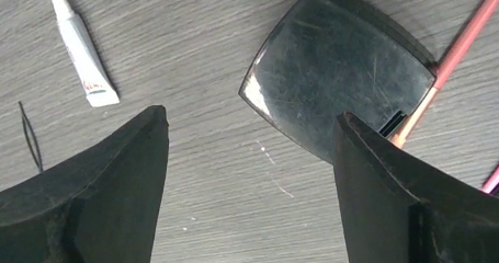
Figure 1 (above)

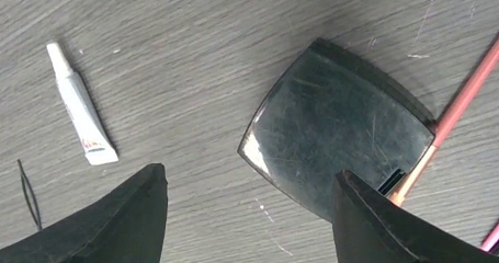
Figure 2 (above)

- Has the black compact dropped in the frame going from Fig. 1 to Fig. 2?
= yes
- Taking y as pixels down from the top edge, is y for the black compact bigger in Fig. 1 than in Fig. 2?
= no
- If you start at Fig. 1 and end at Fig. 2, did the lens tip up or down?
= up
